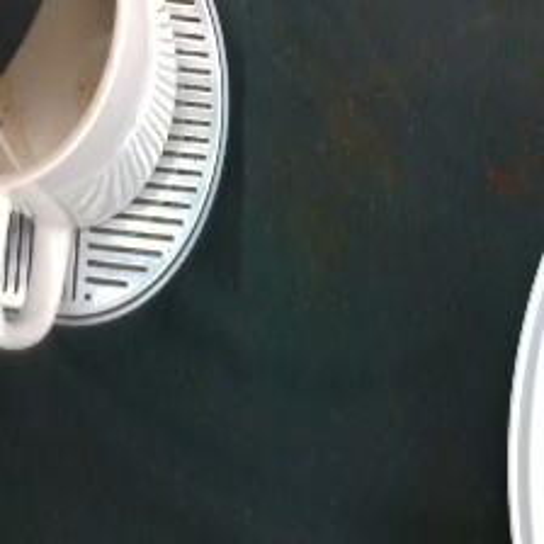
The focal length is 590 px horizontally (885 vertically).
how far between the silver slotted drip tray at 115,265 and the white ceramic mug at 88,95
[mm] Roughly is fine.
I get 58 millimeters.
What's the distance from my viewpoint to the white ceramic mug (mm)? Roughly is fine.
It's roughly 299 millimeters from the lens.
